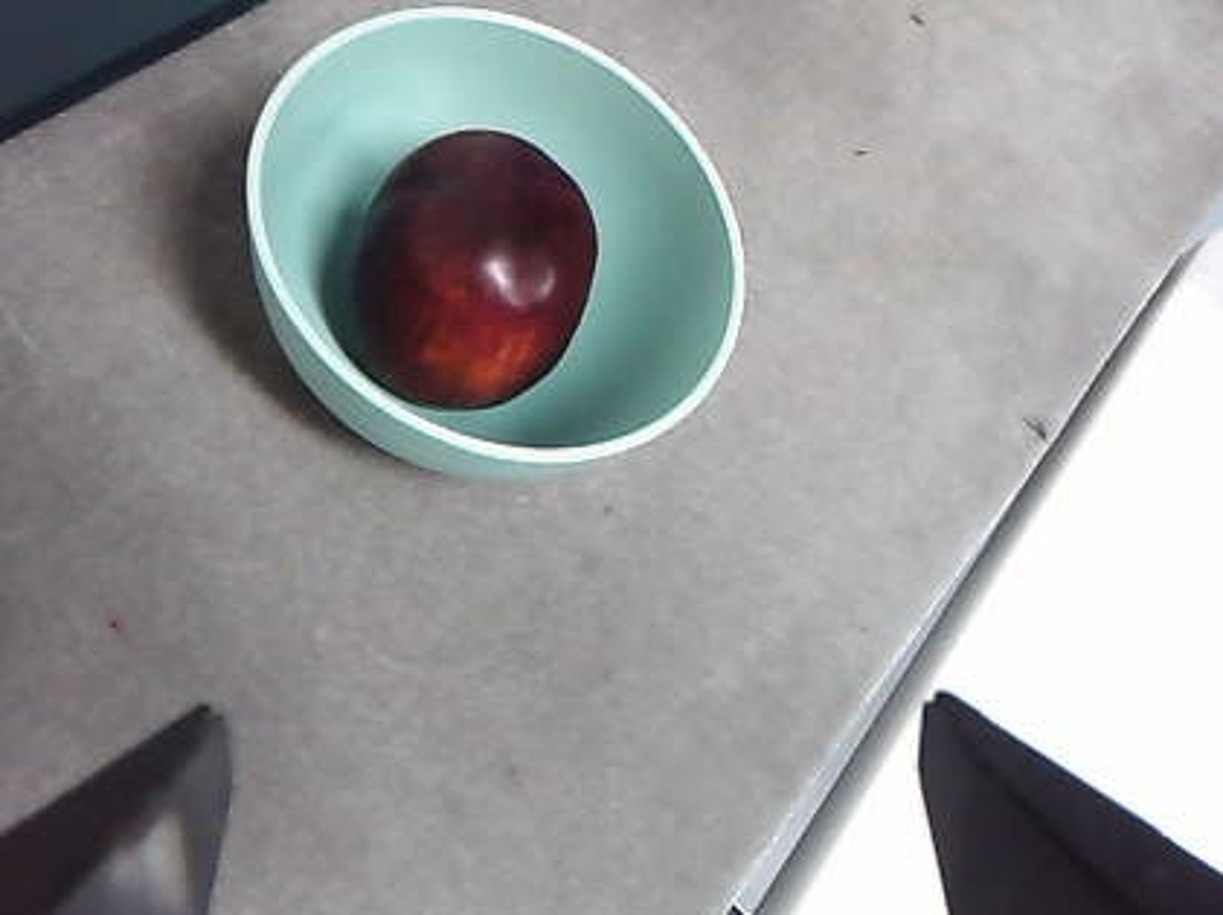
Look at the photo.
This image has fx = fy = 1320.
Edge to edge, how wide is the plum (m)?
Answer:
~0.054 m
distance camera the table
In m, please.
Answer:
~0.318 m
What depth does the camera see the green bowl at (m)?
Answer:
~0.340 m
